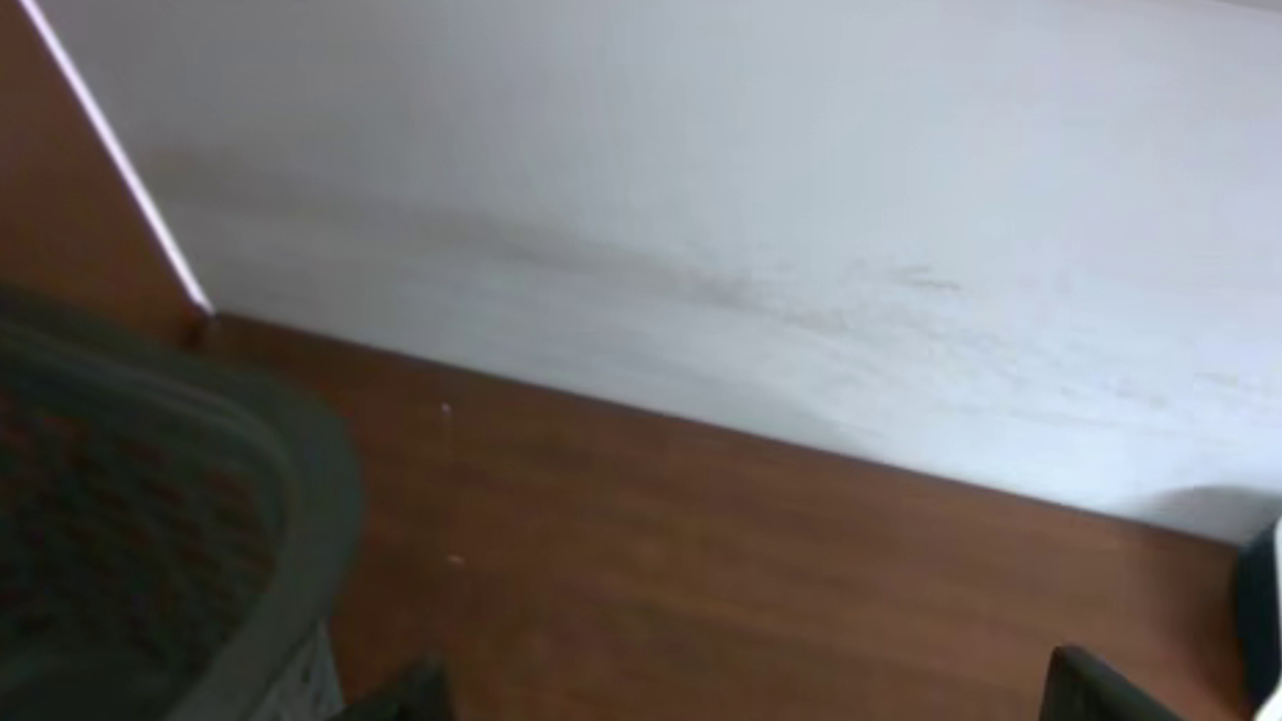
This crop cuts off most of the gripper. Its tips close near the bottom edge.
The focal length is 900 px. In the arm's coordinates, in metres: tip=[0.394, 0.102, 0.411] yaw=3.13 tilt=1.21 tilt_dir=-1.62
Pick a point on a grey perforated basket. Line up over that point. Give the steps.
Grey perforated basket: pixel (117, 482)
Where the gripper would land: below the image
Error right in the image: about -0.224 m
Error up in the image: about 0.164 m
Image right, in the arm's axes = (cos(yaw), sin(yaw)) = (cos(3.13), sin(3.13)) = (-1.000, 0.012)
Image up, in the arm's axes = (-sin(yaw), cos(yaw)) = (-0.012, -1.000)
Move = error right * image right + error up * image up = -0.224 * (-1.000, 0.012) + 0.164 * (-0.012, -1.000) = (0.222, -0.167) m
New position = tip + move = (0.394, 0.102) + (0.222, -0.167) = (0.616, -0.065) m
Length of the move = sqrt(0.222^2 + (-0.167)^2) = 0.278 m
Lined up before moving (within 0.02 m)? 0.278 >= 0.02, so no
